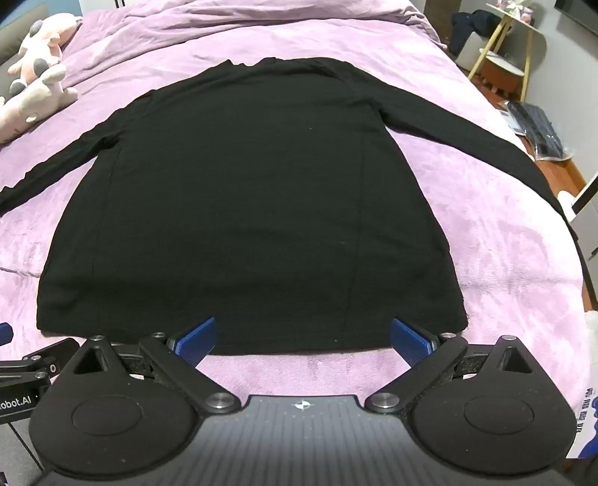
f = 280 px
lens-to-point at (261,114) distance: 36.2 cm.
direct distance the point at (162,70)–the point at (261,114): 42.2 cm.
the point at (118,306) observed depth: 22.9 cm.
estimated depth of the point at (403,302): 22.7 cm.
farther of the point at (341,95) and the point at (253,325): The point at (341,95).
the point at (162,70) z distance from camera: 52.2 cm.
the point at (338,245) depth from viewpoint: 25.0 cm.
